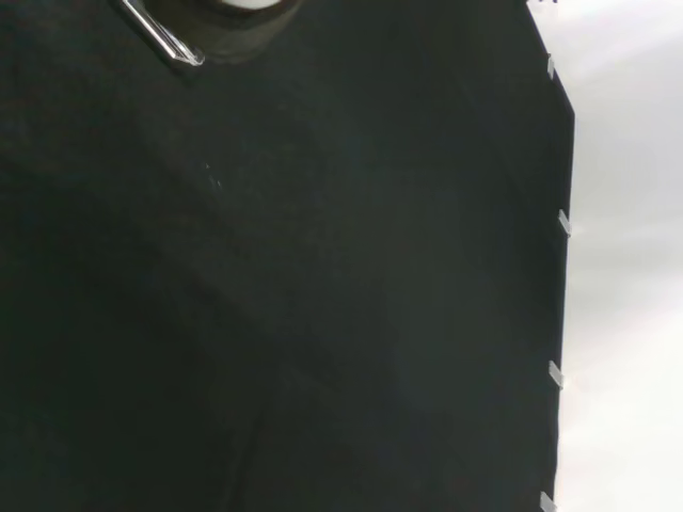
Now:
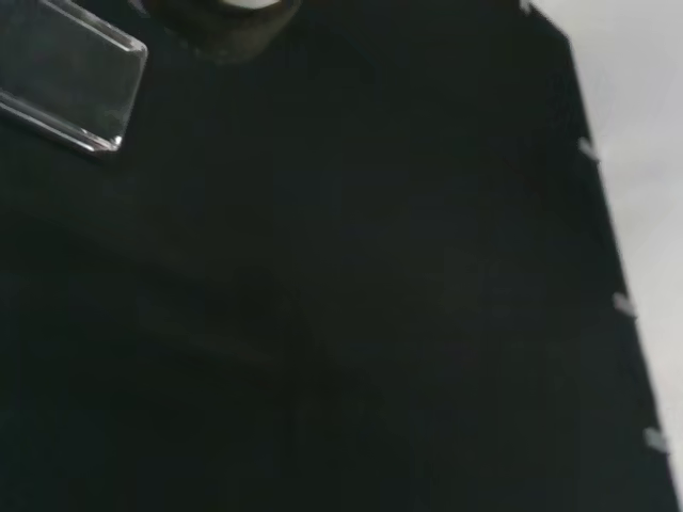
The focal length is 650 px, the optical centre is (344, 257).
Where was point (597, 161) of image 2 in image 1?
[567, 235]
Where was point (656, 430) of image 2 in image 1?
[550, 496]
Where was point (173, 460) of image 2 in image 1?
[165, 389]
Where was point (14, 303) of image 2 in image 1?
[66, 181]
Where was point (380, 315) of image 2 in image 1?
[370, 312]
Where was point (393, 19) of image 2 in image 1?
[449, 39]
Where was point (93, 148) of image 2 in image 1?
[176, 56]
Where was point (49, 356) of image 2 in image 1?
[84, 247]
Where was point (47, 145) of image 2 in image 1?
[136, 34]
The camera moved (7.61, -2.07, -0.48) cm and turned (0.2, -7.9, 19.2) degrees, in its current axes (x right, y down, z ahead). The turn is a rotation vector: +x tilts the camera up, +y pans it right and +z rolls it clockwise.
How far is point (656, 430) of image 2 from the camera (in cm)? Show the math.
Same point in image 1: (550, 496)
Lens distortion: small
Corrected for the turn = (550, 496) rotated by (-0.2, 7.9, -19.2) degrees = (727, 412)
Shift in x = 727 - 656 = 71 px
Pixels from centre = 727 - 344 = 383 px
Depth = (focal length * move right - pixels from centre * move ahead) / shift = (650 * 7.61 - 383 * (-0.48)) / 71 = (4946.5 - (-183.84)) / 71 = 5130.34 / 71 = 72.3 cm
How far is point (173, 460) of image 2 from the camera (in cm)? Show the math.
Same point in image 1: (165, 389)
Lens distortion: small
Corrected for the turn = (165, 389) rotated by (-0.2, 7.9, -19.2) degrees = (309, 424)
Shift in x = 309 - 173 = 136 px
Pixels from centre = 309 - 344 = -35 px
Depth = (focal length * move right - pixels from centre * move ahead) / shift = (650 * 7.61 - (-35) * (-0.48)) / 136 = (4946.5 - 16.8) / 136 = 4929.7 / 136 = 36.2 cm
